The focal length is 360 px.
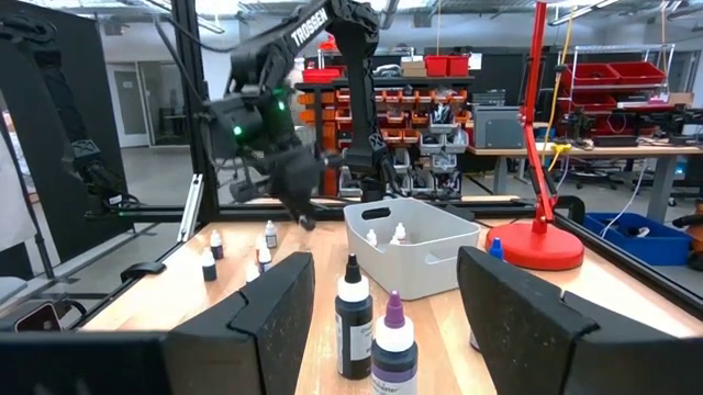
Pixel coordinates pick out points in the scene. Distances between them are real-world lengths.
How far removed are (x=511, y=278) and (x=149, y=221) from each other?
0.843m

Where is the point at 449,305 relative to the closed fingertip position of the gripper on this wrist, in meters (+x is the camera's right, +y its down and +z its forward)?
(0.112, 0.117, 0.339)

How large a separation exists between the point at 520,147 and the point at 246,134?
2.183 metres

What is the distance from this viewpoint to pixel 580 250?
535mm

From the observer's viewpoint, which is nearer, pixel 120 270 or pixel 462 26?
pixel 120 270

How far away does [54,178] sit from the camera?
2223 millimetres

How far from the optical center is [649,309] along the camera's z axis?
42.8 cm

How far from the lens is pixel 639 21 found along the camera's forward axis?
4693 mm

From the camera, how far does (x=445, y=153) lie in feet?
7.533

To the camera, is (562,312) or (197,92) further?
(197,92)

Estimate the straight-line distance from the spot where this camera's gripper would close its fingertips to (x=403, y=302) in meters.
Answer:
0.369

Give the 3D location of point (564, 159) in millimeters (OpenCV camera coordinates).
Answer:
(1630, -302, 2724)

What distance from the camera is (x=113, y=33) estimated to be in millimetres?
4644

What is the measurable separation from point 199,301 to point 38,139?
2407 mm

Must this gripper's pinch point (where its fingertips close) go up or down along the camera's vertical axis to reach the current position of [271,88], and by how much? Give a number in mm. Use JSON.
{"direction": "up", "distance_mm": 167}

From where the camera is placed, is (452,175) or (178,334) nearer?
(178,334)

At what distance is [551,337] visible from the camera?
2.55 inches

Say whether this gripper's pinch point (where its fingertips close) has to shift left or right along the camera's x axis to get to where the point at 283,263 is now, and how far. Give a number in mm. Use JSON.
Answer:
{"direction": "left", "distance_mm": 28}

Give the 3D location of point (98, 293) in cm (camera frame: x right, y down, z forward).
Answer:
(-155.7, 58.0, 214.6)

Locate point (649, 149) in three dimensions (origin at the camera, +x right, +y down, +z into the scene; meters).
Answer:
(1.911, -0.316, 2.262)

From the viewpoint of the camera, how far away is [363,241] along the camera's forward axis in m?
0.518

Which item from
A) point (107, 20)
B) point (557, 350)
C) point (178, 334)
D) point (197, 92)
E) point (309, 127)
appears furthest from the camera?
point (107, 20)

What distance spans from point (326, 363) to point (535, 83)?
1.937 ft

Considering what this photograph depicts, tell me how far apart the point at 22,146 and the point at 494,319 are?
2.760m

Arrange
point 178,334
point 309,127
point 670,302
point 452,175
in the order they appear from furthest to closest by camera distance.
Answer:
1. point 309,127
2. point 452,175
3. point 670,302
4. point 178,334

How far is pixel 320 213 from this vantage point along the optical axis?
2.504 ft

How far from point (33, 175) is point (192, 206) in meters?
2.123
